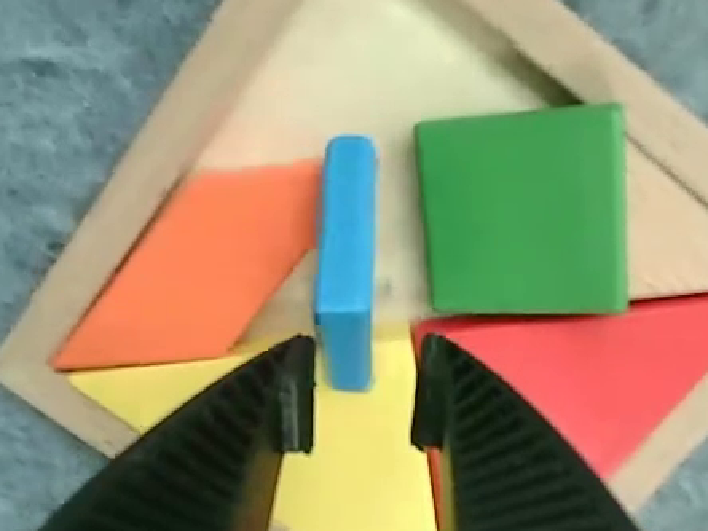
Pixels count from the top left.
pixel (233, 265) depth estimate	14cm.
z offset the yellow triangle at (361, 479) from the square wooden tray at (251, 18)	2cm.
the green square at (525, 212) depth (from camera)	12cm.
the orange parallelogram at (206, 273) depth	14cm.
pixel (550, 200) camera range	12cm.
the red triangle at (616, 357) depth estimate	14cm.
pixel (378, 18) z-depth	13cm.
